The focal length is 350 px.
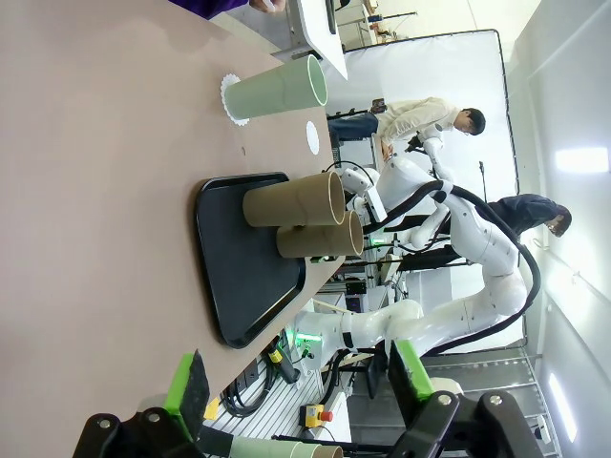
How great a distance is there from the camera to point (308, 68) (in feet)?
1.615

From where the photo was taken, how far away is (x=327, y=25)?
4.499ft

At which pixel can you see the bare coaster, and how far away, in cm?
[313, 136], 96.1 cm

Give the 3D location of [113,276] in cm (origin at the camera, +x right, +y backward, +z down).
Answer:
(-20.0, -32.4, 4.6)

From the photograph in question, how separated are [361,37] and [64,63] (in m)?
3.909

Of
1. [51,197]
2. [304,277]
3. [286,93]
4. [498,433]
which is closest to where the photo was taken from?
[498,433]

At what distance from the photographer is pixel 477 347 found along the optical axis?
342.7 centimetres

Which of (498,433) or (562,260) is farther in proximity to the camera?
(562,260)

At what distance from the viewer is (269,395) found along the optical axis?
2.899 ft

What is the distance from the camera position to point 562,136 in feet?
8.680

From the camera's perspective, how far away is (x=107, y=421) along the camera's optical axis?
0.084m

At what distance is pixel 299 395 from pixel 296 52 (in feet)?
4.479

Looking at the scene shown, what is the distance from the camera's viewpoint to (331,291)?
8.780 feet

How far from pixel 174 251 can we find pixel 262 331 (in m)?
0.231

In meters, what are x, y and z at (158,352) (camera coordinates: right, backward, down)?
(-0.173, -0.368, 0.142)

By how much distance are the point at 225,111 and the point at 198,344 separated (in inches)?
14.77

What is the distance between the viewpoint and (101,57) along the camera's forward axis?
0.309 metres

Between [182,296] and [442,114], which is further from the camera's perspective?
[442,114]
